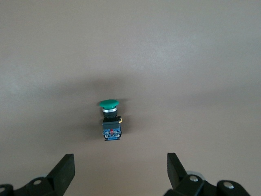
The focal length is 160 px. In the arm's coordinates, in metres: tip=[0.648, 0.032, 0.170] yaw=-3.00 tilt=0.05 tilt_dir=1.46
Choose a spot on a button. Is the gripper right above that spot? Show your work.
Button: pixel (110, 120)
Spot straight below the gripper: (126, 112)
Error right in the picture: about -0.033 m
Error up in the picture: about -0.008 m
Picture right, in the arm's axes = (cos(yaw), sin(yaw)) = (cos(-3.00), sin(-3.00)) = (-0.990, -0.141)
Picture up, in the arm's axes = (-sin(yaw), cos(yaw)) = (0.141, -0.990)
Move = error right * picture right + error up * picture up = -0.033 * (-0.990, -0.141) + (-0.008) * (0.141, -0.990) = (0.032, 0.013) m
Goal = tip + move = (0.648, 0.032) + (0.032, 0.013) = (0.680, 0.045) m
Distance to move = sqrt(0.032^2 + 0.013^2) = 0.035 m
Lined up (within 0.02 m)? 0.035 >= 0.02, so no
